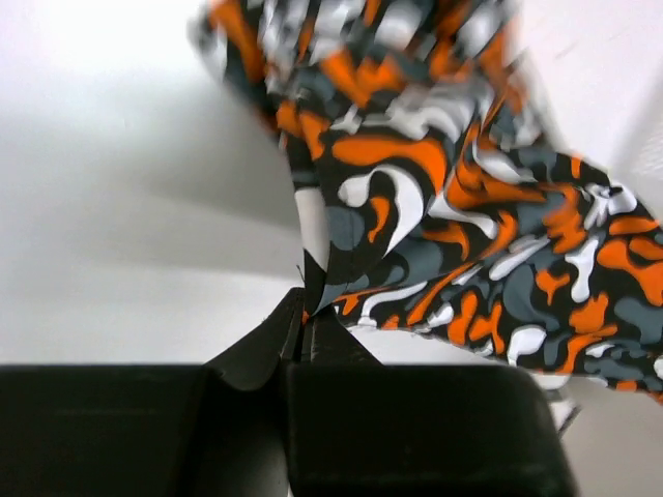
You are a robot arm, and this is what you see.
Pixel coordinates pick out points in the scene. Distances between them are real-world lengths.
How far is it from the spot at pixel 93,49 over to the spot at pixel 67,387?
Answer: 32.7 centimetres
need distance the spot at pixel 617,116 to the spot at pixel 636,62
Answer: 6.3 centimetres
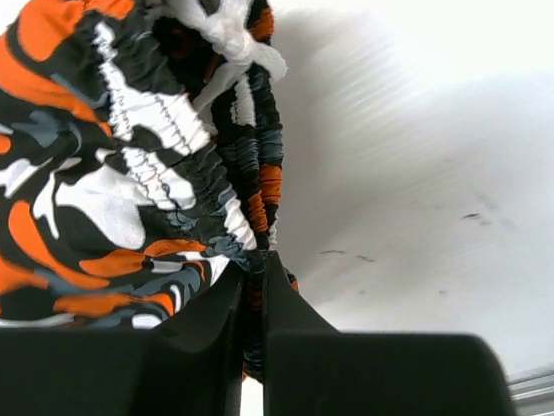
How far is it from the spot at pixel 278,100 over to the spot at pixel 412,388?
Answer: 20.8 centimetres
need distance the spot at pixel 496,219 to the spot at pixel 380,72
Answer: 11.2 centimetres
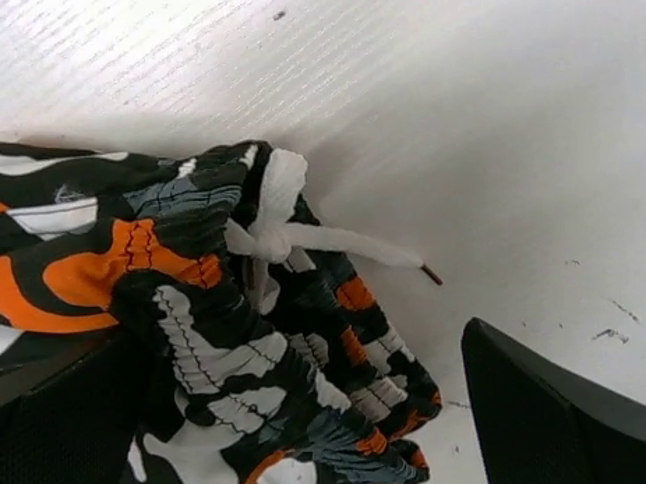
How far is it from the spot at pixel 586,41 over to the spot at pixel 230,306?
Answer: 14.2 centimetres
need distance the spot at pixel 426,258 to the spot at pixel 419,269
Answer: 0.5 centimetres
